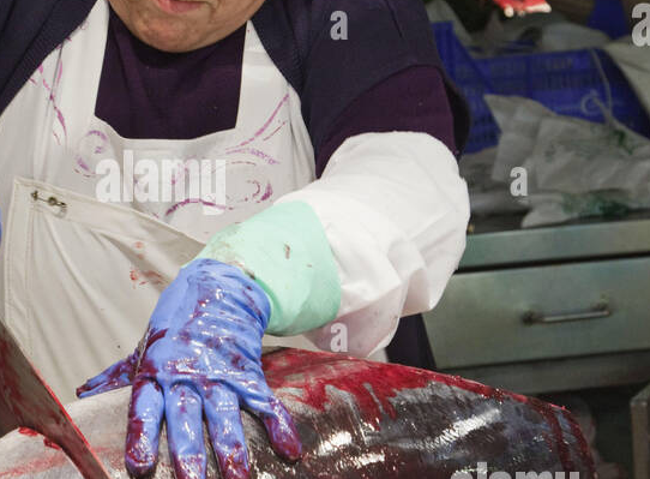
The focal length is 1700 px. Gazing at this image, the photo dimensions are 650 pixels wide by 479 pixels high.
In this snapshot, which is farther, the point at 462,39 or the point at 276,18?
the point at 462,39

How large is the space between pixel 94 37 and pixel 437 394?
61 cm

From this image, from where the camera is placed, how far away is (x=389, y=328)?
5.98 ft

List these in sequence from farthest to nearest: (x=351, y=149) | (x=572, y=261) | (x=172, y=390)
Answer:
(x=572, y=261), (x=351, y=149), (x=172, y=390)

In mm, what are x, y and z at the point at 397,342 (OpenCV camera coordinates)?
(91, 130, 2167)

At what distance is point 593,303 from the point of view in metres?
3.54

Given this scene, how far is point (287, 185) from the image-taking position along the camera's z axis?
2.04m

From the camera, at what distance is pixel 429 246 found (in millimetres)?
1819

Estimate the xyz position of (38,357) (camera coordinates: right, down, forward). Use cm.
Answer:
(-35, 14, 207)

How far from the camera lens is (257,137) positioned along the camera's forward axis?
2021 millimetres

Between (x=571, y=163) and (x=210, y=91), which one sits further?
(x=571, y=163)

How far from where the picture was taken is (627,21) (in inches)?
162

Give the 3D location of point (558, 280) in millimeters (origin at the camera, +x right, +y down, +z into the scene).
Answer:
(472, 83, 3521)

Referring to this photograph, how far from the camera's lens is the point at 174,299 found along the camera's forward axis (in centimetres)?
161

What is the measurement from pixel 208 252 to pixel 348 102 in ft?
1.21

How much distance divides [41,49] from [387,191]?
49 centimetres

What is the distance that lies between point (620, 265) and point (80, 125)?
1.80 meters

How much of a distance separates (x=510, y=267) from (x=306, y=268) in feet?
6.15

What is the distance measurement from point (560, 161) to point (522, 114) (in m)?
0.16

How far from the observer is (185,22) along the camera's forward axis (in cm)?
192

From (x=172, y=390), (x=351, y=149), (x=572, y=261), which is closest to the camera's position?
(x=172, y=390)

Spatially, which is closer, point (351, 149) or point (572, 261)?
point (351, 149)

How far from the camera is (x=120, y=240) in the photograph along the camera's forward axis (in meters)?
2.01
